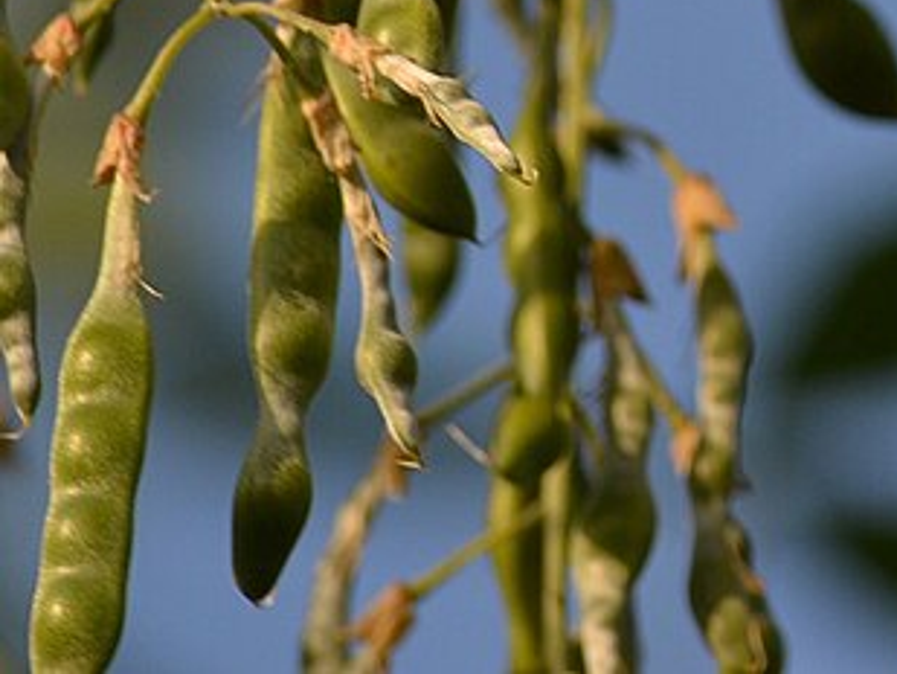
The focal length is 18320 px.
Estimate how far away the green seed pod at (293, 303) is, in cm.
168.3
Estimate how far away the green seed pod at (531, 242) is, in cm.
174.9
